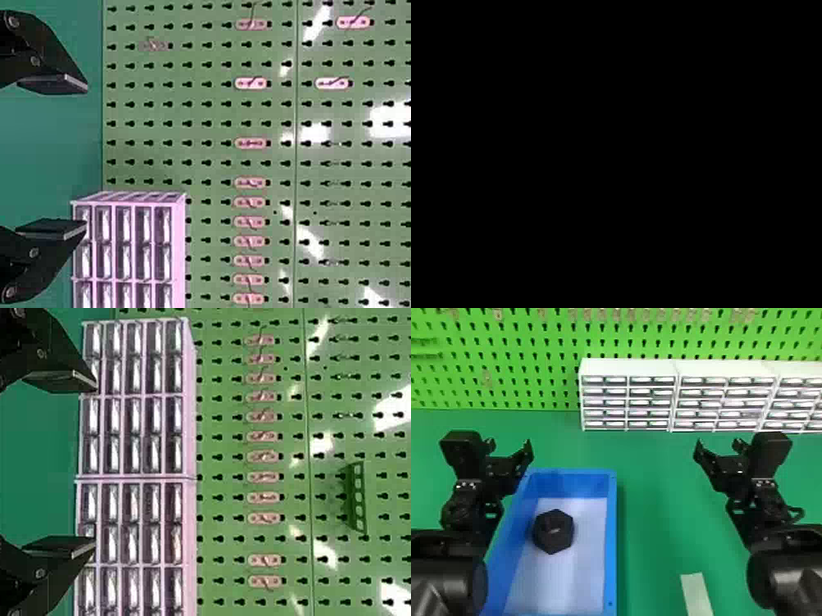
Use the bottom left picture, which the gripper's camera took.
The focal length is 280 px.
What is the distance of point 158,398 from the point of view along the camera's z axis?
0.56m

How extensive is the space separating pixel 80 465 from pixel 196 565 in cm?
35.1

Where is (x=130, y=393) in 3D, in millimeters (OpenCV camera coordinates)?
(-152, -140, 572)

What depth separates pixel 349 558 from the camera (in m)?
0.64

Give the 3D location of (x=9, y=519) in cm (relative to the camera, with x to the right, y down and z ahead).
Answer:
(-29.6, 8.7, 42.9)

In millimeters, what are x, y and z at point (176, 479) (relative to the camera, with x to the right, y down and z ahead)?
(-55, 34, 539)

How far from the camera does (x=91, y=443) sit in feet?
1.84

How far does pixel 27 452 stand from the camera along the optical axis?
0.47m

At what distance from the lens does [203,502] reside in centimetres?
68.3

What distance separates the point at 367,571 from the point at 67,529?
66.4cm

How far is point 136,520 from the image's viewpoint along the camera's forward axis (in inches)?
21.13

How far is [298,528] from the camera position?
0.66m

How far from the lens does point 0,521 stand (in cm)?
41.5

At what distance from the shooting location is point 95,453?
55.9cm

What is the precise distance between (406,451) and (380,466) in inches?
2.91

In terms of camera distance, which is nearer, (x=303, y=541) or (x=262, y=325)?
(x=303, y=541)

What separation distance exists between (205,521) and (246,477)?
147 millimetres

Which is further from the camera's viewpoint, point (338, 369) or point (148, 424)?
point (338, 369)

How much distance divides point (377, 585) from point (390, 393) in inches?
18.41

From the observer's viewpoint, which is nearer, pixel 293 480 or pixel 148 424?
pixel 148 424

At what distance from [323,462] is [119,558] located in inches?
19.88
